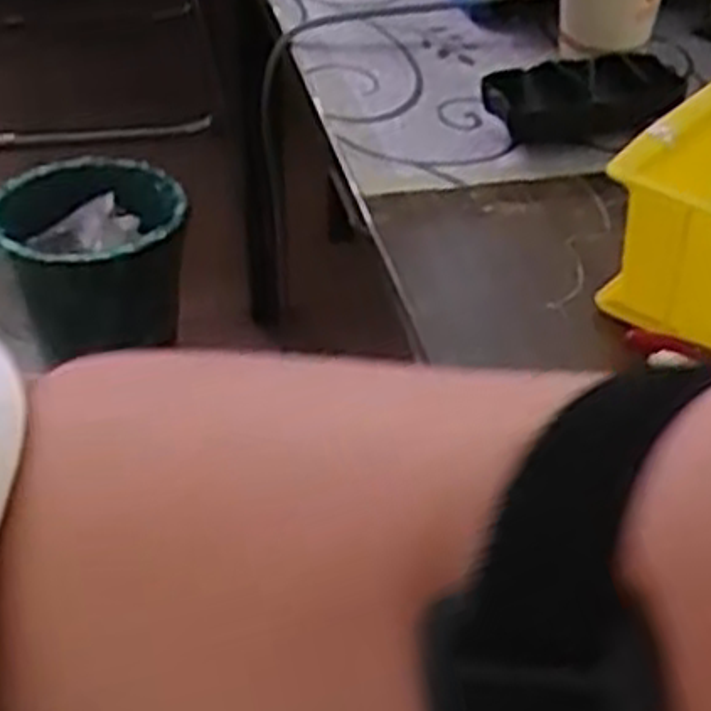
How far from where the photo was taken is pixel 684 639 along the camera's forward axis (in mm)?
131

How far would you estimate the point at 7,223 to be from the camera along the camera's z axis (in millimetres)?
1348

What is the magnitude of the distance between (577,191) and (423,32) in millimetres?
197

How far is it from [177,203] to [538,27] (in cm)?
71.6

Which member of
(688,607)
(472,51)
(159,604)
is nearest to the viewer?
(688,607)

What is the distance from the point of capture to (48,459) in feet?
0.716

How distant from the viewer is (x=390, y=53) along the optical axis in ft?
2.367

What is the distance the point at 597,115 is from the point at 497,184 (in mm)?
64

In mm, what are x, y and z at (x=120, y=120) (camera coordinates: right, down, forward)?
(-391, -391, 1919)

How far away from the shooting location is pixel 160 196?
1379 millimetres

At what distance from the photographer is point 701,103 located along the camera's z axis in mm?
508

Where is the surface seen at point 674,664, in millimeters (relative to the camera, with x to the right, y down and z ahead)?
(37, 36, 132)

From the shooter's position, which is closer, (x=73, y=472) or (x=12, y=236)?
(x=73, y=472)

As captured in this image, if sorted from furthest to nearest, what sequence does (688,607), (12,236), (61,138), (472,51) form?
1. (61,138)
2. (12,236)
3. (472,51)
4. (688,607)

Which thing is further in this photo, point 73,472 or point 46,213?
point 46,213

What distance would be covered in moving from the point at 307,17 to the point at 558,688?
26.62 inches

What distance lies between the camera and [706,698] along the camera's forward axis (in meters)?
0.131

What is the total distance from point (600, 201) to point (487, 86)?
0.088 m

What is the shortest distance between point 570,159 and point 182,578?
44.6 cm

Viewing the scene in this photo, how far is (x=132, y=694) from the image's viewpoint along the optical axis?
0.213 metres

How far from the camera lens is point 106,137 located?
6.305 feet

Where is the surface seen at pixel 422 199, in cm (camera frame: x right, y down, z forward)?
(3.5, -8.1, 59.0)
